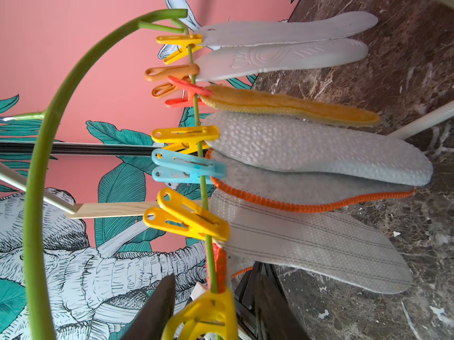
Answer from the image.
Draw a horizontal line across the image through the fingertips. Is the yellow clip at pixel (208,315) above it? No.
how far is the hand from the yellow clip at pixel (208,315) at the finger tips Roughly 13 millimeters.
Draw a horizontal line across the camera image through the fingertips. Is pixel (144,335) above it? No.
